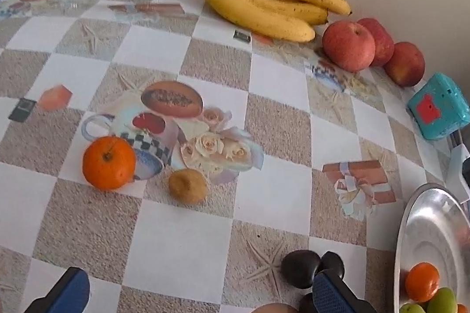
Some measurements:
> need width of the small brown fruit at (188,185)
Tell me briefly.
Measured across, the small brown fruit at (188,185) comes to 0.026 m.
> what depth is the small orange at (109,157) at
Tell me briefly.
From the viewpoint of this photo, the small orange at (109,157) is 0.163 m away.
